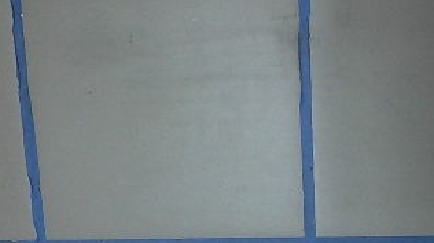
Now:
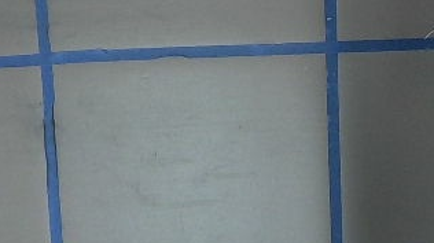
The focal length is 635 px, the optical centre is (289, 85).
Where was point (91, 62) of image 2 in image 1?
out of view
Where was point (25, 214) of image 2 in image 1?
[276, 127]
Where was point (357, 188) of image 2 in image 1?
out of view
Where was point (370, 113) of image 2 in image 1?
out of view
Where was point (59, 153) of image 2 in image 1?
[313, 66]
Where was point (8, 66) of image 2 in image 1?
out of view
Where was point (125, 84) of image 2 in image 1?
out of view
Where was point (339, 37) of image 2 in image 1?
out of view
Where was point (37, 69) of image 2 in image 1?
out of view
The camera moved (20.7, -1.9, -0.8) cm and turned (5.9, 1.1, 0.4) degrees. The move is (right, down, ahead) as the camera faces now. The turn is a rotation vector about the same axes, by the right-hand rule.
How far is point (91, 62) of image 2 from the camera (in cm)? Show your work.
In image 1: out of view, so can't triangulate
Depth ≈ 53.7 cm
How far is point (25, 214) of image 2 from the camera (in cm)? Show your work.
In image 1: (276, 127)
Lens distortion: small
Corrected for the turn = (276, 127) rotated by (-5.9, -1.1, -0.4) degrees = (264, 194)
Shift in x = 264 - 25 = 239 px
Pixels from centre = 264 - 289 = -25 px
Depth = (focal length * move right - pixels from centre * move ahead) / shift = (635 * 20.7 - (-25) * (-0.8)) / 239 = (13144.5 - 20) / 239 = 13124.5 / 239 = 54.9 cm
